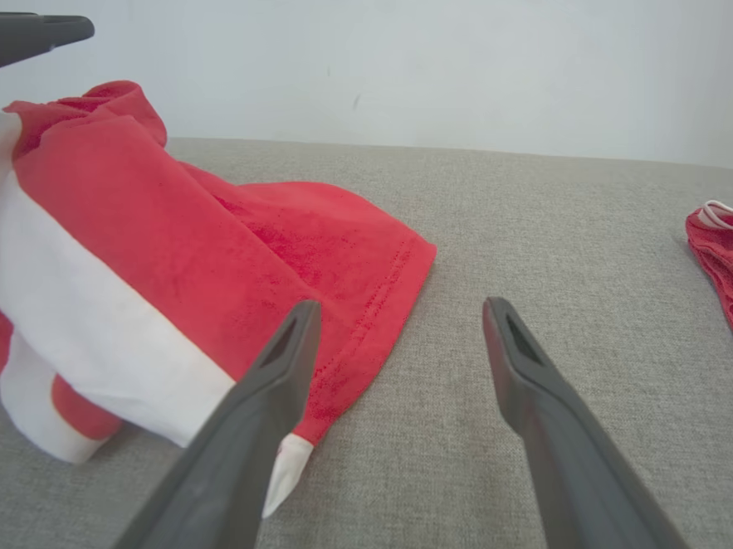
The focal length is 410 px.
Is it the case that the surface at 3,181 lies farther from the camera than the surface at 544,14? Return a boolean.
=> false
Distance of the surface at 12,75 from the lens? Round it.
=> about 61 cm
How far apart are the surface at 3,181 and the surface at 544,14 in real space, point to point? Round it.
=> about 52 cm
Which is further off, the surface at 527,119 or the surface at 616,162?
=> the surface at 527,119
How far does the surface at 461,83 lie from the point of view of this shot? Round it.
=> about 52 cm
i need the depth for the surface at 300,133
Round it.
=> about 59 cm
